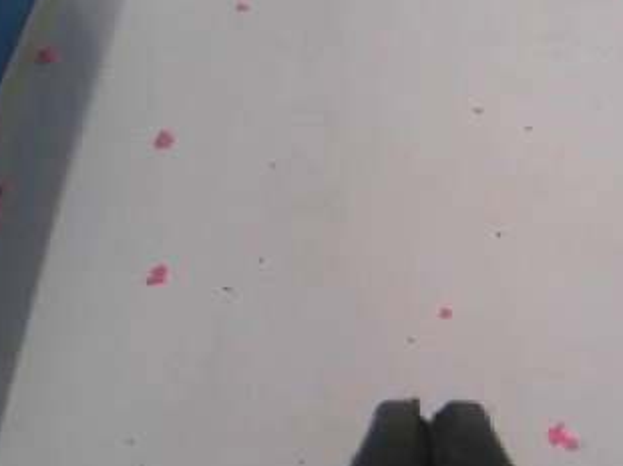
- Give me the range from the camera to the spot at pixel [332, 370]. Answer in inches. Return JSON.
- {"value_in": 11.9}
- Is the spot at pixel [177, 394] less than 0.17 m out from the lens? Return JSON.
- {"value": false}
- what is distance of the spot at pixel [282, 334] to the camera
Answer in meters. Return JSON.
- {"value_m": 0.317}
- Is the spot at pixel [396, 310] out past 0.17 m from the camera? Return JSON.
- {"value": true}
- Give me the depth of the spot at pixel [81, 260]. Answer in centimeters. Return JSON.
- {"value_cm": 35.8}
